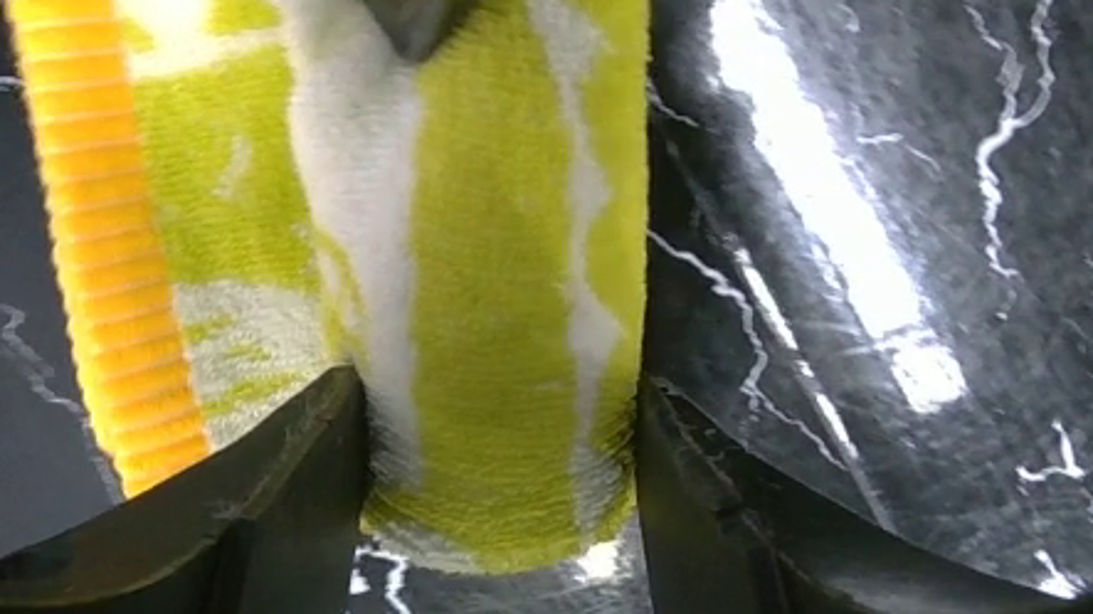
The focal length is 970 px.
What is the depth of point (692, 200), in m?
0.15
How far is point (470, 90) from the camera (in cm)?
12.0
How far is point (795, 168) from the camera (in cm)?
15.1
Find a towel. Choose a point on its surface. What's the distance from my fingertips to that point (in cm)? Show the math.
Where the fingertips would meet: at (499, 407), depth ≈ 14.9 cm
Towel: at (287, 200), depth ≈ 14.1 cm
Forward = object depth − fingertip depth = 14.1 − 14.9 = -0.8 cm
Right of the fingertips ≈ -3.1 cm
Down from the fingertips ≈ -3.1 cm
Straight-line distance = √(forward² + right² + down²) = √((-0.8)² + (-3.1)² + (-3.1)²) = 4.5 cm
